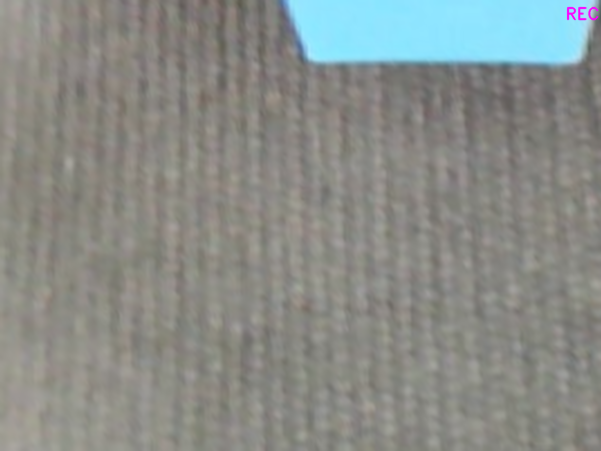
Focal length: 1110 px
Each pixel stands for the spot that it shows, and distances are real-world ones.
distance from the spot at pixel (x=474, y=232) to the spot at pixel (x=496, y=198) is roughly 5 mm
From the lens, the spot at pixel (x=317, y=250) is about 129 mm away.
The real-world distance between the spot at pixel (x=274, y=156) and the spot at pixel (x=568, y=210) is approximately 35 mm.
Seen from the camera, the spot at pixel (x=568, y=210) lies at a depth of 126 mm.
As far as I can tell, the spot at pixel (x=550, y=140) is 128 mm from the camera.
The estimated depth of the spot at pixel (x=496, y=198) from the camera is 127 mm.
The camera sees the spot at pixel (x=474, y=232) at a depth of 127 mm.
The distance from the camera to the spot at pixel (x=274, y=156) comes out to 132 mm.
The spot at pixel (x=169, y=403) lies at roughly 127 mm from the camera.
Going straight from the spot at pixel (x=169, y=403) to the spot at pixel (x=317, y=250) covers 23 mm.
